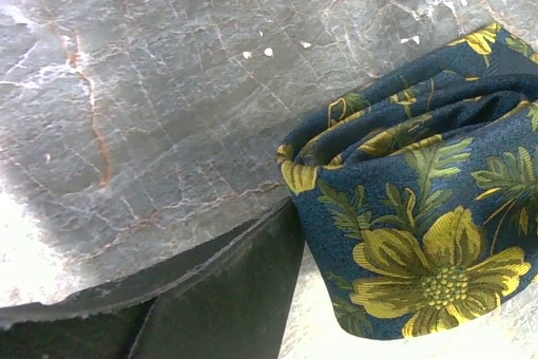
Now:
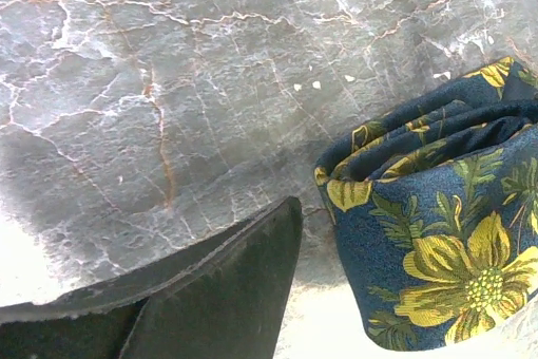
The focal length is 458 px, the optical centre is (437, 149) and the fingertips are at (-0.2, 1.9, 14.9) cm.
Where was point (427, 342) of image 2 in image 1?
[384, 333]
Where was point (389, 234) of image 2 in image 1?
[338, 223]
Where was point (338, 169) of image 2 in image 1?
[308, 146]
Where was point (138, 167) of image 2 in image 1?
[68, 143]
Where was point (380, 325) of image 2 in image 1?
[340, 310]
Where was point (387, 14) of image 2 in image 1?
out of view
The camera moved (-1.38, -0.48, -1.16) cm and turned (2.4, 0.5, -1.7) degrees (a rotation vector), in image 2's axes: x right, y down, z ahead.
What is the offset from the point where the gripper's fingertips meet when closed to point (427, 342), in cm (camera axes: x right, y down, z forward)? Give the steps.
Same point in image 1: (384, 333)
Lens distortion: small
Corrected for the turn = (384, 333) rotated by (-2.4, -0.5, 1.7) degrees = (373, 354)
Disparity in x = 373 - 427 = -54 px
Pixels from centre = 373 - 437 = -64 px
Depth = (focal length * move right - pixels from centre * move ahead) / disparity = (458 * (-1.38) - (-64) * (-1.16)) / (-54) = (-632.04 - 74.24) / (-54) = -706.28 / (-54) = 13.1 cm
Right of the camera = (x - centre x) * depth / focal length = (427 - 437) * 13.1 / 458 = -0.3 cm
Down from the camera = (y - centre y) * depth / focal length = (342 - 149) * 13.1 / 458 = 5.5 cm
From the fingertips = (right, down, depth) - fingertips = (-0.3, 5.5, 13.1) - (-0.2, 1.9, 14.9) = (-0.1, 3.6, -1.8) cm
If I closed now, would that point be between the fingertips? maybe
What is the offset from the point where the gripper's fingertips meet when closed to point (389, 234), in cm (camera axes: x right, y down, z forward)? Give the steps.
Same point in image 1: (338, 223)
Lens distortion: small
Corrected for the turn = (338, 223) rotated by (-2.4, -0.5, 1.7) degrees = (331, 240)
Disparity in x = 331 - 389 = -58 px
Pixels from centre = 331 - 437 = -106 px
Depth = (focal length * move right - pixels from centre * move ahead) / disparity = (458 * (-1.38) - (-106) * (-1.16)) / (-58) = (-632.04 - 122.96) / (-58) = -755 / (-58) = 13.0 cm
Right of the camera = (x - centre x) * depth / focal length = (389 - 437) * 13.0 / 458 = -1.4 cm
Down from the camera = (y - centre y) * depth / focal length = (234 - 149) * 13.0 / 458 = 2.4 cm
From the fingertips = (right, down, depth) - fingertips = (-1.4, 2.4, 13.0) - (-0.2, 1.9, 14.9) = (-1.2, 0.5, -1.9) cm
If I closed now, would that point be between the fingertips? maybe
